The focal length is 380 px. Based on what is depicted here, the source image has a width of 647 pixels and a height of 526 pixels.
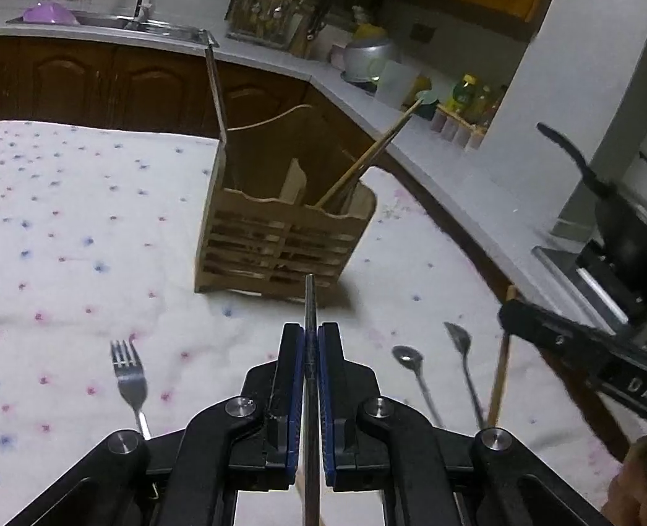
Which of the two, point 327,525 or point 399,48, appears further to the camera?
point 399,48

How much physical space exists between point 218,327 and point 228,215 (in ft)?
0.33

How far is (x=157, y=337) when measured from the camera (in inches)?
11.69

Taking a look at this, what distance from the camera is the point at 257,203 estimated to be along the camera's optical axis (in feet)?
1.02

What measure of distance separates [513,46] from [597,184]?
0.85 metres

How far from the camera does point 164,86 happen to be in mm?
1110

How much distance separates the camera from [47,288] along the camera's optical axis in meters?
0.28

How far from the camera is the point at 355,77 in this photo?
134.3 cm

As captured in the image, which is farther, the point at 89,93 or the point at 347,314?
the point at 89,93

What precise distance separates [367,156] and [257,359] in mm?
220

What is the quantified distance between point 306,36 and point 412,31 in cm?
53.8

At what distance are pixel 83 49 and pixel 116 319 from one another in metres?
1.12

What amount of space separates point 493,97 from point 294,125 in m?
1.15

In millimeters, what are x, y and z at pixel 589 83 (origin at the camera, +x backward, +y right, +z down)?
(-687, 656, -418)

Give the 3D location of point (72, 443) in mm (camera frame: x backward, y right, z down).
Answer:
(-197, -167, 126)

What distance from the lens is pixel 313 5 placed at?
141.0 centimetres

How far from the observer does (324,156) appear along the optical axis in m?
0.37

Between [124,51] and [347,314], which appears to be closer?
[347,314]

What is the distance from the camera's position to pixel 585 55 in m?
0.68

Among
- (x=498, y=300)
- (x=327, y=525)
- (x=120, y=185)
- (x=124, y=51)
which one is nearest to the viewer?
(x=327, y=525)

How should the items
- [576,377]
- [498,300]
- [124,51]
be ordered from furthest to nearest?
[124,51], [498,300], [576,377]

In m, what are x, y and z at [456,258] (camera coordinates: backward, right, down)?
(-0.617, 0.223, -0.006)

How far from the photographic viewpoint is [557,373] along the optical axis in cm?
46.9
